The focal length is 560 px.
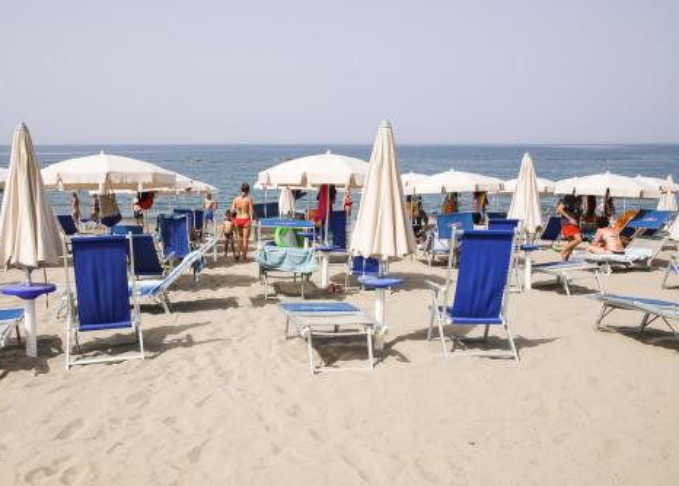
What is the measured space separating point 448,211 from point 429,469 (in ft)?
39.1

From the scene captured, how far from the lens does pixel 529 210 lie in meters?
11.7

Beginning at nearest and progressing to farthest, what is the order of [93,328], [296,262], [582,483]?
1. [582,483]
2. [93,328]
3. [296,262]

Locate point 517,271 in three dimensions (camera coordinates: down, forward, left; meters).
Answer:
(0.48, 9.60, -2.95)

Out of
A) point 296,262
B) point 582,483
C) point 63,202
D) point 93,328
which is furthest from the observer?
point 63,202

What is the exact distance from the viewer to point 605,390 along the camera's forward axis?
4.78m

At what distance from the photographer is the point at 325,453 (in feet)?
11.7

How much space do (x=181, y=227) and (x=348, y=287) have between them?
297cm

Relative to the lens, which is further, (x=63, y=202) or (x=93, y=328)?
(x=63, y=202)

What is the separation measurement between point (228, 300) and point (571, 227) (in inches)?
259

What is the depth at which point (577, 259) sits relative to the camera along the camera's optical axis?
10248 mm

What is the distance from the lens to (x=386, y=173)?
6.11m

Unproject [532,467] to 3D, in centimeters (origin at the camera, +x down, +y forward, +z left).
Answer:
(137, 348, -117)

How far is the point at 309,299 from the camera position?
326 inches

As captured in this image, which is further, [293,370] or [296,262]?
[296,262]

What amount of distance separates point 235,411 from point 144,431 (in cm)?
67

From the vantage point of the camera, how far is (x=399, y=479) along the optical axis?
327cm

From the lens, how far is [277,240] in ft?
33.8

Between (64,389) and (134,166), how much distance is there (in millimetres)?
4758

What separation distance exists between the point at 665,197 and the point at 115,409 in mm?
18865

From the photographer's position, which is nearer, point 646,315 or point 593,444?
point 593,444

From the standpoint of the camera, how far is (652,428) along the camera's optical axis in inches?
161

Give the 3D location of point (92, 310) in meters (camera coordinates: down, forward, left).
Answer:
(0.62, 5.01, 2.26)
